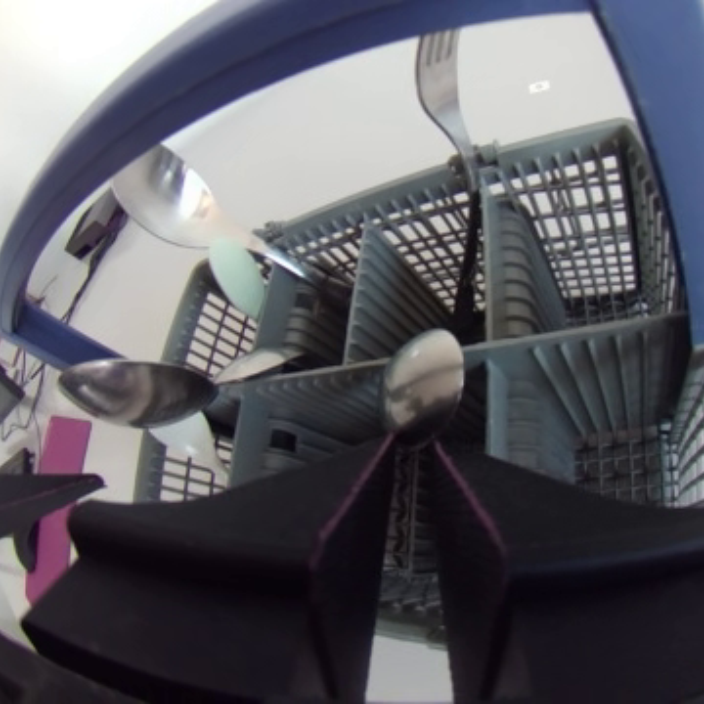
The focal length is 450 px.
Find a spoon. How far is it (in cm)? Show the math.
Location: (421, 382)
Edge pixels: (382, 386), (464, 386)
Span in the image = 464 − 382 = 82 px
Real span ≈ 2.0 cm
Distance from the camera = focal length × real span ÷ span in the image = 450 × 2.0 ÷ 82 = 11.0 cm
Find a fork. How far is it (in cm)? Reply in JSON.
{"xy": [444, 88], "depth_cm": 13.4}
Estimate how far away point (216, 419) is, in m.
0.190
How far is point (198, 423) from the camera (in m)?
0.181
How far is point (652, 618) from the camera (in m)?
0.034
